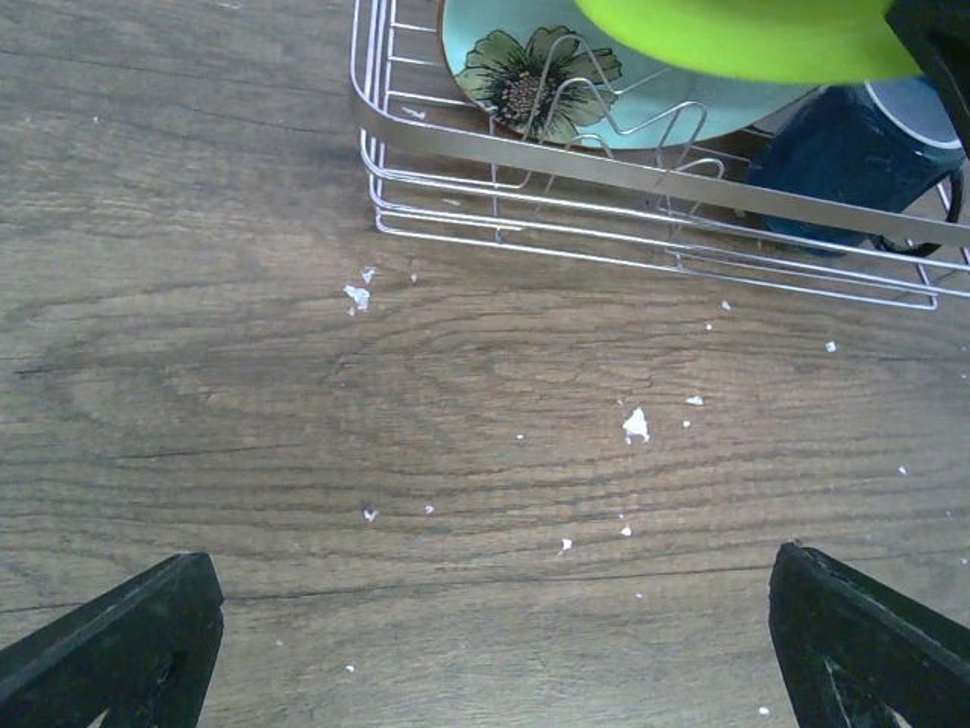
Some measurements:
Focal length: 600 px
Query: Compared with the jaws, is the mug on the left or the right?
(A) left
(B) right
Result: (B) right
Query: Compared with the jaws, is the dish rack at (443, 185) on the left or the right?
(A) left
(B) right
Result: (A) left
Query: What's the spacing between the jaw tips and the plate at (500, 44)?
(A) 99 cm
(B) 16 cm
(C) 54 cm
(D) 29 cm
Result: (D) 29 cm
Query: Advance the TCP 20 cm along its approach direction: would it remain short of the mug?
(A) Yes
(B) No
Result: (A) Yes
Query: up or down in the cam view to aim at the mug
(A) down
(B) up
Result: (B) up
